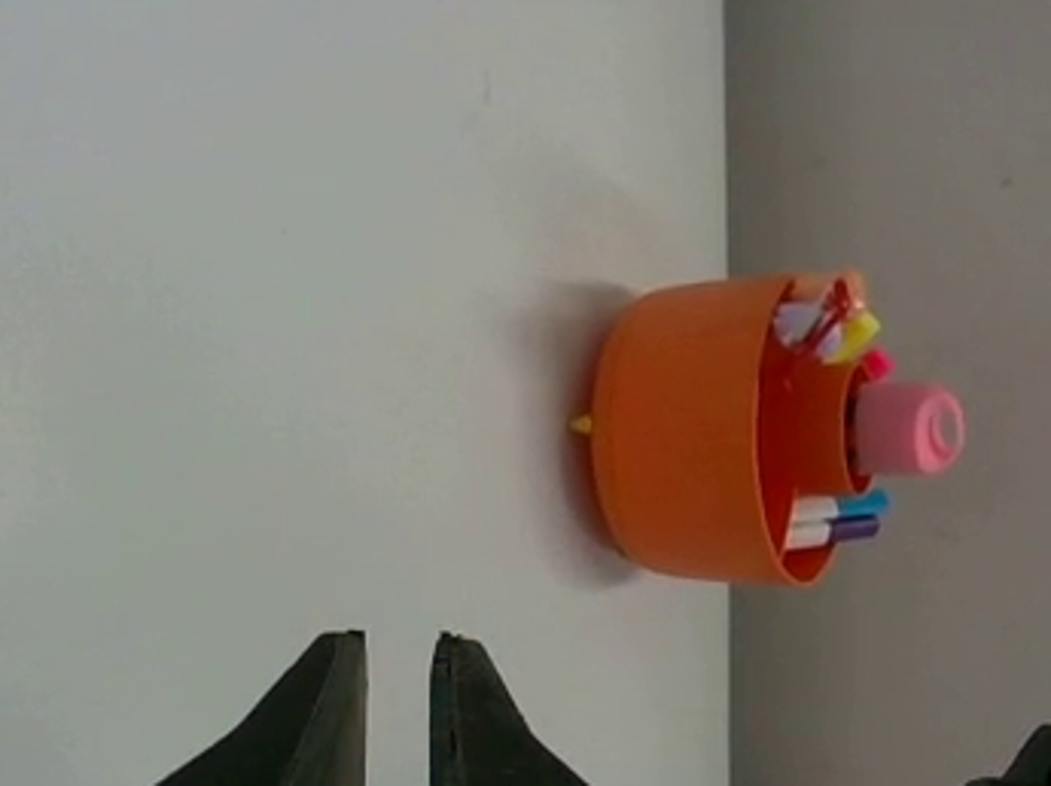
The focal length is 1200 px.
Prompt: What's the z-distance of the pink marker @ x=909, y=431 from the camera?
Response: about 523 millimeters

Prompt: Could you tell me the width of the pink marker @ x=909, y=431?
Response: about 49 millimeters

